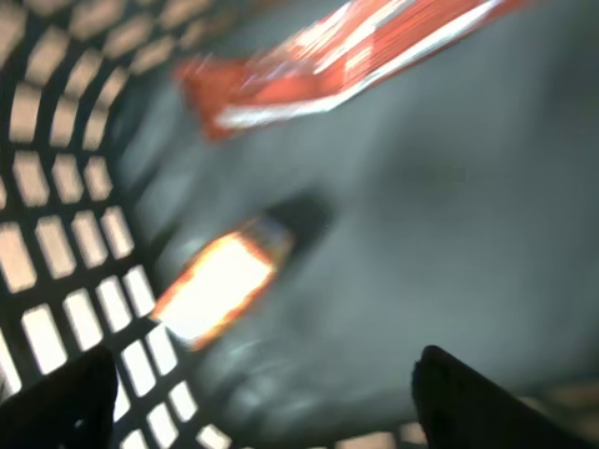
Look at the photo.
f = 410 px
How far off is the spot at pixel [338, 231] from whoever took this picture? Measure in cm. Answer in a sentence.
The depth at the spot at pixel [338, 231] is 22.6 cm.
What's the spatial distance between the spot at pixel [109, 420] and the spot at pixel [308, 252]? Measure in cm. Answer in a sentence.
A straight line from the spot at pixel [109, 420] to the spot at pixel [308, 252] would be 15.0 cm long.
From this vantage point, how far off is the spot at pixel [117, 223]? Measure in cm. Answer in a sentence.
The z-distance from the camera to the spot at pixel [117, 223] is 22.3 cm.
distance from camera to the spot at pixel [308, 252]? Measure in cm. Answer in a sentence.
From the viewpoint of this photo, the spot at pixel [308, 252] is 22.8 cm away.
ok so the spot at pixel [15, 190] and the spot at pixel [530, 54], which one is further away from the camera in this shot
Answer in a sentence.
Ranking the spot at pixel [15, 190] and the spot at pixel [530, 54] by depth, the farther comes out as the spot at pixel [530, 54].
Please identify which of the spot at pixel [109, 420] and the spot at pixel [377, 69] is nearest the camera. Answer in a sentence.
Comparing the spot at pixel [109, 420] and the spot at pixel [377, 69], the smaller distance from the camera belongs to the spot at pixel [109, 420].
